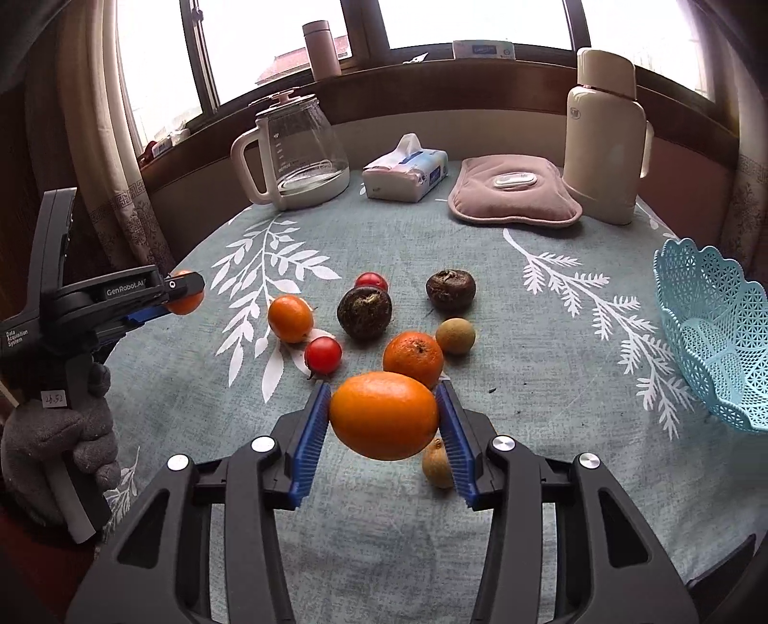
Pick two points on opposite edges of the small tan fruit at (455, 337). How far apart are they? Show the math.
Actual span ≈ 2.5 cm
Edges: (455, 318), (455, 354)
Span in pixels = 354 − 318 = 36 px
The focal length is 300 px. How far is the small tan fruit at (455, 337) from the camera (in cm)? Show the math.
Depth = focal length × actual span ÷ span in pixels = 300 × 2.5 ÷ 36 = 20.8 cm
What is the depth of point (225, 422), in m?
0.19
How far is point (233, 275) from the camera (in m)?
0.34
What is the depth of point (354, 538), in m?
0.12
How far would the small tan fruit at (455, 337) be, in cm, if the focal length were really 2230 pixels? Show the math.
Depth = focal length × actual span ÷ span in pixels = 2230 × 2.5 ÷ 36 = 154.9 cm
